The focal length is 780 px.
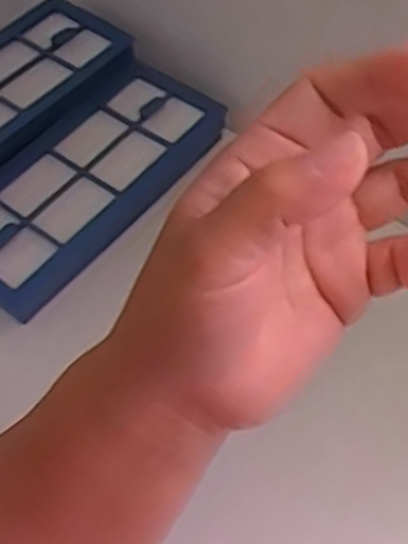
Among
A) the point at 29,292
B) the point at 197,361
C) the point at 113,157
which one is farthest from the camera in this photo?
the point at 113,157

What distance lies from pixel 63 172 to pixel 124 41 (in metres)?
0.12

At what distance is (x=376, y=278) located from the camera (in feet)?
0.86

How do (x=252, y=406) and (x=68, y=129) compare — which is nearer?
(x=252, y=406)

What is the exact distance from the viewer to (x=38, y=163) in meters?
0.51

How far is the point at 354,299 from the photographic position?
26.5cm

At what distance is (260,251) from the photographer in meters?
0.21

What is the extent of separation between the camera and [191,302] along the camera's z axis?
0.693ft

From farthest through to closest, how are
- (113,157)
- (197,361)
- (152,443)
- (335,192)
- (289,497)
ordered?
1. (113,157)
2. (289,497)
3. (152,443)
4. (197,361)
5. (335,192)

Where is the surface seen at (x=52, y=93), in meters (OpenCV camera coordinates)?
(-0.103, -0.121, 0.517)

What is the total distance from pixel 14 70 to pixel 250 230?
0.39 meters

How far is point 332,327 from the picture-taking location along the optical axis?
0.872 feet

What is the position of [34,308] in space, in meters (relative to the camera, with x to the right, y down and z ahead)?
(-0.106, 0.022, 0.479)

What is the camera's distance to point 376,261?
26.1cm

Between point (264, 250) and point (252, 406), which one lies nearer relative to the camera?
point (264, 250)

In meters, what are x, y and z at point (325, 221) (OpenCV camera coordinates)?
(0.039, -0.017, 0.255)

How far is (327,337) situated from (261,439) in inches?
5.94

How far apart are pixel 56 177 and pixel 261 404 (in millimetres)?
298

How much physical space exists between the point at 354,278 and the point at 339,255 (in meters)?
0.01

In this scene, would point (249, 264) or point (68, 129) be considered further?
point (68, 129)

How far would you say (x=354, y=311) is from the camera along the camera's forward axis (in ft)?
0.88

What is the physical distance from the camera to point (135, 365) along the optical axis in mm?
236

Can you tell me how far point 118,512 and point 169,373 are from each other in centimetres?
6.8
